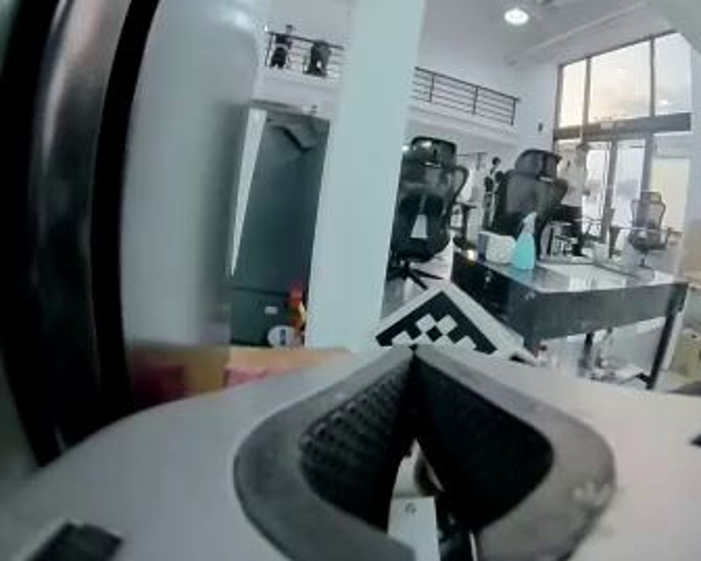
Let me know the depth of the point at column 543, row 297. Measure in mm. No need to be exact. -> 862 mm
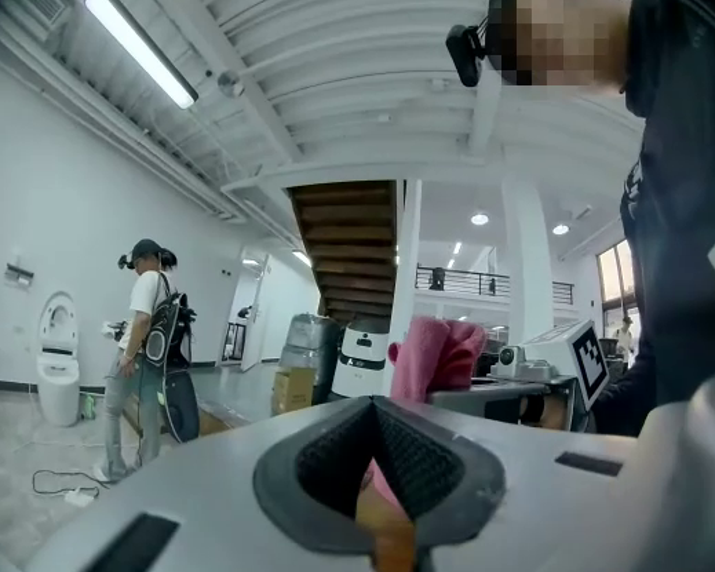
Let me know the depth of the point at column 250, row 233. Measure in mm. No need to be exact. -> 3672 mm
